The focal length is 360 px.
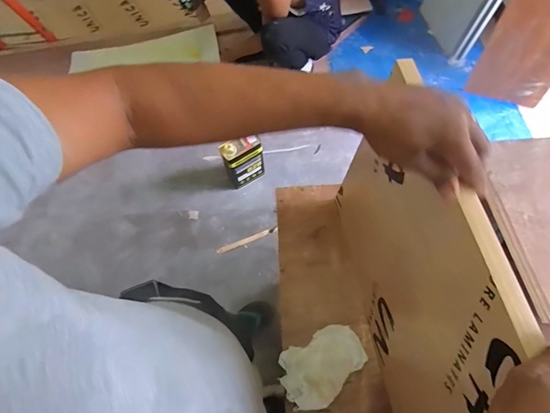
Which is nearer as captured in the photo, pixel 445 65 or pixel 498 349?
pixel 498 349

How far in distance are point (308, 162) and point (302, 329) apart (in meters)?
1.21

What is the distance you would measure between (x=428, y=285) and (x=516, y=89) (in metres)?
1.58

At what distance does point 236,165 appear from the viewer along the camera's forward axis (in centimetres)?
156.4

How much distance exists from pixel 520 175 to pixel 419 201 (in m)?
0.21

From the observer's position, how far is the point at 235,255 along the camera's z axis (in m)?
1.54

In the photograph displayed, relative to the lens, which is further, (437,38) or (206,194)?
(437,38)

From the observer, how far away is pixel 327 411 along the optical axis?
1.970 feet

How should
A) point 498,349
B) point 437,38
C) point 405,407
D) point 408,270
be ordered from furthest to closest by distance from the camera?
1. point 437,38
2. point 408,270
3. point 405,407
4. point 498,349

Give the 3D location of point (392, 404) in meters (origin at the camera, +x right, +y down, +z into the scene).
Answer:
(0.205, 0.347, 0.633)

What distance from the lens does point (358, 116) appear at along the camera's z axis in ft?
1.11

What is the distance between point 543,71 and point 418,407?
1756mm

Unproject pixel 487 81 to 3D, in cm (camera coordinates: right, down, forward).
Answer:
(105.1, -61.5, 178.4)

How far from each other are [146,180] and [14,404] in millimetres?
1719

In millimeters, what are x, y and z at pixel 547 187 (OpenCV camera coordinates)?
(532, -37, 704)

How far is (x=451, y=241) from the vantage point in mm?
684

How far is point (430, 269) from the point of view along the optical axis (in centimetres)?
69.5

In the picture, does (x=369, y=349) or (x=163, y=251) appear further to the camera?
(x=163, y=251)

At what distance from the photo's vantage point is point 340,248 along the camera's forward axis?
0.74 metres

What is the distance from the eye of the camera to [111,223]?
1.64 meters

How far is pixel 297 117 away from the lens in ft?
1.15

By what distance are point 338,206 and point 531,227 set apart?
0.35 metres

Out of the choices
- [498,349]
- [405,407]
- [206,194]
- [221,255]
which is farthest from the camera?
[206,194]
